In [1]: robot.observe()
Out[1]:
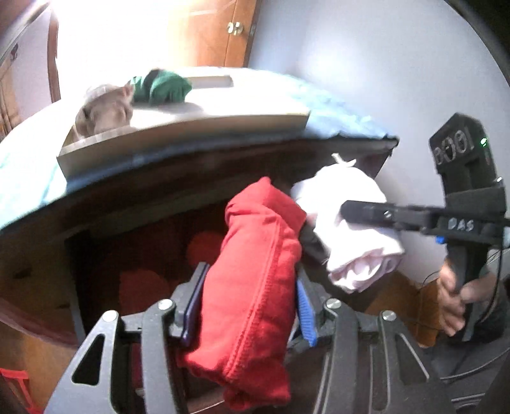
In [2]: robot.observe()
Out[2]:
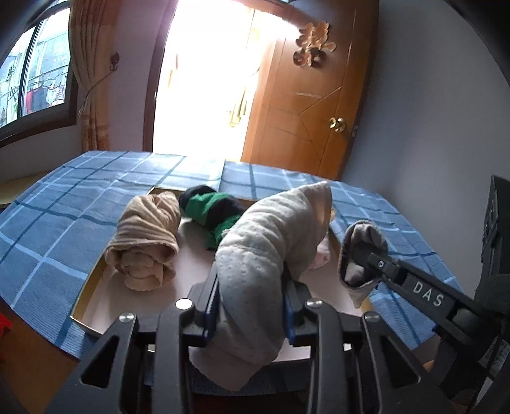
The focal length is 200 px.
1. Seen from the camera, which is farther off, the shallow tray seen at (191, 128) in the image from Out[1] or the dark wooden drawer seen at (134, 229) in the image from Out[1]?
the dark wooden drawer
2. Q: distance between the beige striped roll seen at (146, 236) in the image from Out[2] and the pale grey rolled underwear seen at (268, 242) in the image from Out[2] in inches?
around 5.0 inches
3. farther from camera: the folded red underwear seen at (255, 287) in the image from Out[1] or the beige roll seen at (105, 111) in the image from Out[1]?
the beige roll
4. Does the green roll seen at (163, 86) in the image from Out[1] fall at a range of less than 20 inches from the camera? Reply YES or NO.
YES
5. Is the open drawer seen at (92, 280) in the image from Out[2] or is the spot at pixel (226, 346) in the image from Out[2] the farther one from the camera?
the open drawer seen at (92, 280) in the image from Out[2]
